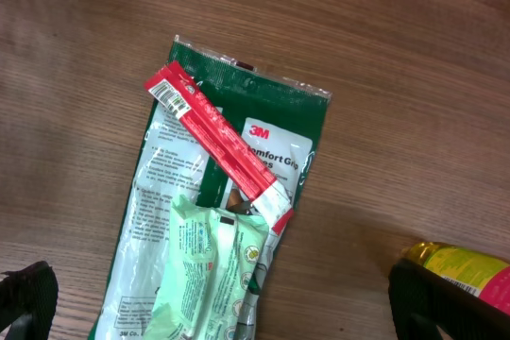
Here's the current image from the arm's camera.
To bring the small bottle located at (486, 277) within the gripper's grasp, should the gripper travel toward the camera image's left side?
[A] no
[B] yes
A
Scanning the image from left to right, would you reach the small bottle located at (486, 277) after or before the gripper?
[A] before
[B] after
B
